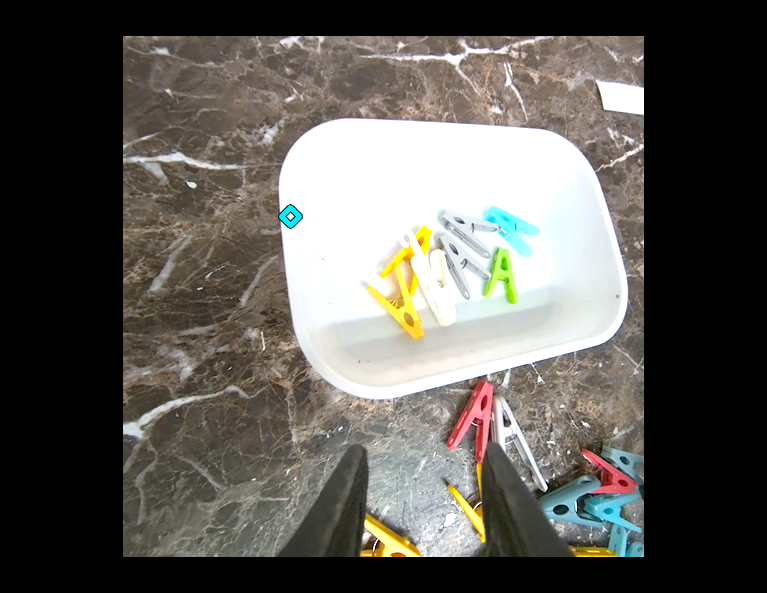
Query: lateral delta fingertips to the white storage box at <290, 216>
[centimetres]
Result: left by 7.4
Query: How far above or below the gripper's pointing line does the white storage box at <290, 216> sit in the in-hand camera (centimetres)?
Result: up by 5.2
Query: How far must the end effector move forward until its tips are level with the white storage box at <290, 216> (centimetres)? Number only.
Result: 10.2
